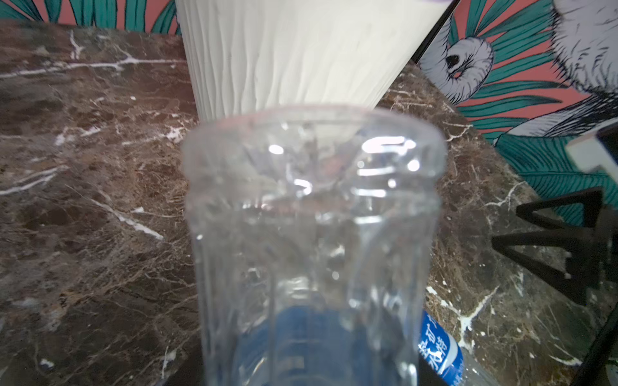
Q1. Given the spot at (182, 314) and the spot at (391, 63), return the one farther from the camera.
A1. The spot at (182, 314), by depth.

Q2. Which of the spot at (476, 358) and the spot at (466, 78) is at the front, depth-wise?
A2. Looks like the spot at (476, 358).

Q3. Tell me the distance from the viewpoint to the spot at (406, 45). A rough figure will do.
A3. Maybe 7 inches.

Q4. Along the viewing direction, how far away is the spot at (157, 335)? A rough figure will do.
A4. It's roughly 7 inches from the lens.

